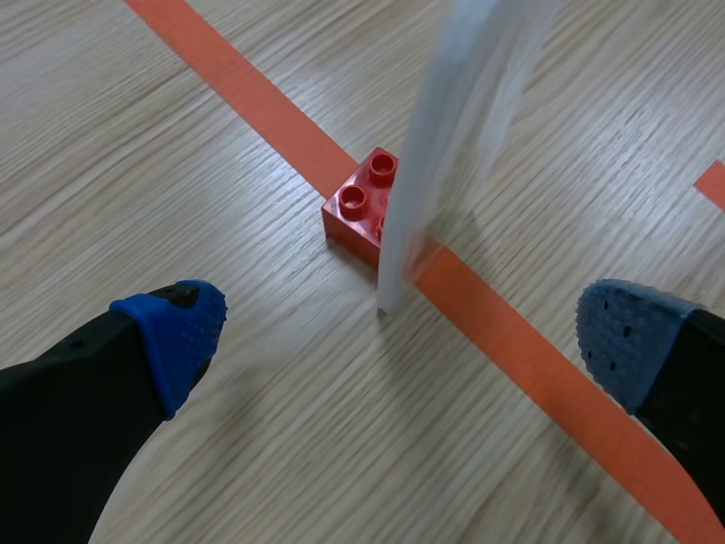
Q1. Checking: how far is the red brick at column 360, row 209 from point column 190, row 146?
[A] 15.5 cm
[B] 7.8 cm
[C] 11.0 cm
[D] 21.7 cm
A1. B

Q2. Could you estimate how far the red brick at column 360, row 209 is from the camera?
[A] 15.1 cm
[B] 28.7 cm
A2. A

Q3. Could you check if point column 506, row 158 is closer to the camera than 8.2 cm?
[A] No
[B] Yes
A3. A

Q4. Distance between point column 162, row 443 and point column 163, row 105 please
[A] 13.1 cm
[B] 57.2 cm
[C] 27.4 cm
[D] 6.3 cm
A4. A

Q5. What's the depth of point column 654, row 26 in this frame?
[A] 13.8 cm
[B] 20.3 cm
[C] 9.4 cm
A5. B

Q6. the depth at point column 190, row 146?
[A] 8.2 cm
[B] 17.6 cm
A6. B

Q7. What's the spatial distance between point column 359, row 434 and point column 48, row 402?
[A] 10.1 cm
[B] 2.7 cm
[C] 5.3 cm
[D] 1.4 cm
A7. A

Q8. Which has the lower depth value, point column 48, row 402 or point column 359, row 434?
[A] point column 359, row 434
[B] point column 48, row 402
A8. B

